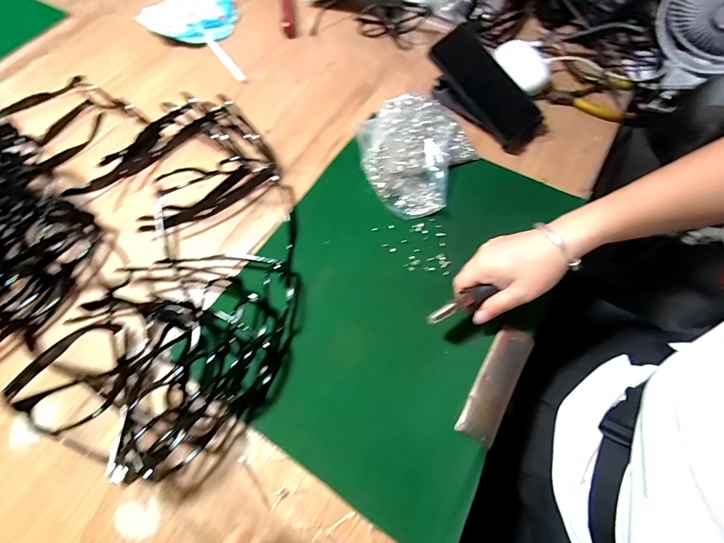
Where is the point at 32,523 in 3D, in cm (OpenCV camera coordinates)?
(-29.2, 22.3, 30.4)

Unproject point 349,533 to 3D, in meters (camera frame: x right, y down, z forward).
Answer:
(-0.011, 0.228, 0.298)

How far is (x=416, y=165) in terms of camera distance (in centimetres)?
43.7

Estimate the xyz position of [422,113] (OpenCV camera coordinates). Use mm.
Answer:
(80, -209, 452)

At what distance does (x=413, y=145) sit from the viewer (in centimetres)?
44.2

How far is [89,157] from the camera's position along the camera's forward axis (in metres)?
0.481

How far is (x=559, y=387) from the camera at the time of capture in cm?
39.2

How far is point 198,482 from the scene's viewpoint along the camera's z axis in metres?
0.317

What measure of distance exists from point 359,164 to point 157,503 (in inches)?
15.84

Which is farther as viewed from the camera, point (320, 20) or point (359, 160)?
point (320, 20)

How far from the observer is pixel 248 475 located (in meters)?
0.318

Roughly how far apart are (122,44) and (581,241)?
0.762 metres

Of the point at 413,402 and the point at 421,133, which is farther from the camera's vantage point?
the point at 421,133

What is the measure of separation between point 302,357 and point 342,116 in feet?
1.166

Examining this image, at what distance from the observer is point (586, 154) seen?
0.457 metres

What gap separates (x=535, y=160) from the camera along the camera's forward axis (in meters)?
0.449

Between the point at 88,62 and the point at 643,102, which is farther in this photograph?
the point at 88,62

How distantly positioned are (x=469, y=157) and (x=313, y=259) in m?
0.246

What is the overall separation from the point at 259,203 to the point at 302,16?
38.8 centimetres

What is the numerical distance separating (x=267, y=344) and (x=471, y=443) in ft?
0.723

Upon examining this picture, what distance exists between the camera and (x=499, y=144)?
1.526 ft

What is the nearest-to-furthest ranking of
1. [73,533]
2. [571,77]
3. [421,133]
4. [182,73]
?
[73,533], [421,133], [571,77], [182,73]

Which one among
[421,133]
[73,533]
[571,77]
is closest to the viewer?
[73,533]
